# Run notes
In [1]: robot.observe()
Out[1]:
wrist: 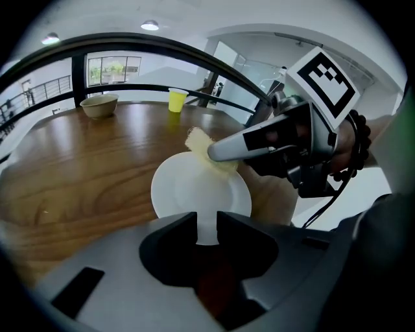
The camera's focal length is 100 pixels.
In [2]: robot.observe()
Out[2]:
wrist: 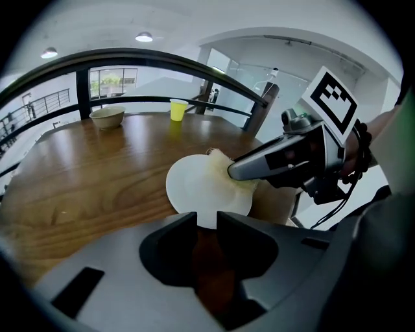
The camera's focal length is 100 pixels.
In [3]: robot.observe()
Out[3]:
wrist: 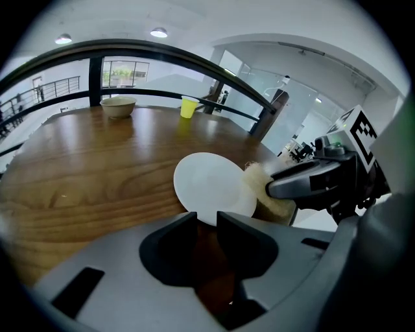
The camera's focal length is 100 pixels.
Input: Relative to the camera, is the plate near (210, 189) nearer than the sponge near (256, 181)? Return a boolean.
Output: false
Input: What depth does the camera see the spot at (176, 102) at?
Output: 70.2 in
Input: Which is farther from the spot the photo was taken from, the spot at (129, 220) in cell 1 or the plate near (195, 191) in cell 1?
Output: the plate near (195, 191) in cell 1
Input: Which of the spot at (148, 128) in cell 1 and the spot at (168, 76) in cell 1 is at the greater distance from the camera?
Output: the spot at (168, 76) in cell 1
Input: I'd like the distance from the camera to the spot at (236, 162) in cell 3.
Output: 10.5 in
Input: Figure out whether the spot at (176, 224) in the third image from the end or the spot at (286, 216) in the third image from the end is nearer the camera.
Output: the spot at (176, 224) in the third image from the end
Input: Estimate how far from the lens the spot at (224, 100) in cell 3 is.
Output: 146.4 in
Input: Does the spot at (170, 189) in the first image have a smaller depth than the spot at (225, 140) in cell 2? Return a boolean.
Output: true
